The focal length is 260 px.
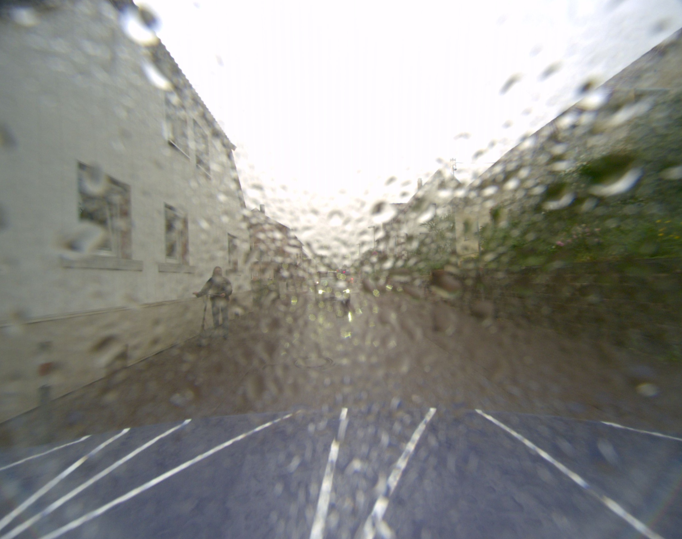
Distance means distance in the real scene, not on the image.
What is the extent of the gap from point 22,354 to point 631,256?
873 centimetres

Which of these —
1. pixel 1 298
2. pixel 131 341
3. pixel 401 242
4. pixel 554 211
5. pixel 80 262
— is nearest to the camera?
pixel 1 298

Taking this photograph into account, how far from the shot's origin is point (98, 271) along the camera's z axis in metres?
3.88

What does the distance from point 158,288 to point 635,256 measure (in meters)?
8.77

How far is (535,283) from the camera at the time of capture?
6.09m

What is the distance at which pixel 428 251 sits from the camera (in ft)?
74.1

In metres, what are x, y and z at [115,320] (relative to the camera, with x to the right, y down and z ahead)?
(-3.51, 0.80, 4.11)

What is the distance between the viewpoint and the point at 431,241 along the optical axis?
78.2 feet

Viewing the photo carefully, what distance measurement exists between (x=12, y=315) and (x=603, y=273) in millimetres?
8269

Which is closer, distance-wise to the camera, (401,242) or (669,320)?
(669,320)

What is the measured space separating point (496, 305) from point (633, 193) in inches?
145

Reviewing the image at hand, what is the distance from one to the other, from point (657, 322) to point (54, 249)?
8.22 metres

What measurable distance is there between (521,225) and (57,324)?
10584 mm

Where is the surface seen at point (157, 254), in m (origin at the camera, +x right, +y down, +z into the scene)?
(-3.64, -0.29, 5.26)

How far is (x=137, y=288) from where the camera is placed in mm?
4696

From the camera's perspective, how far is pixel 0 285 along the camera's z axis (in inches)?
109

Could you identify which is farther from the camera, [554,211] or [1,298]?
[554,211]

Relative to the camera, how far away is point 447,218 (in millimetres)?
22002

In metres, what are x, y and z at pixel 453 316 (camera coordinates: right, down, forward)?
(3.77, 1.59, 8.61)

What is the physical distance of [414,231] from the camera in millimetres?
25455

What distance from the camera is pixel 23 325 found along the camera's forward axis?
2911mm

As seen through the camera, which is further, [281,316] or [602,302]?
[281,316]

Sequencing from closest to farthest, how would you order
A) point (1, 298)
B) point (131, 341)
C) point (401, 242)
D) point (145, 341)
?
point (1, 298) → point (131, 341) → point (145, 341) → point (401, 242)
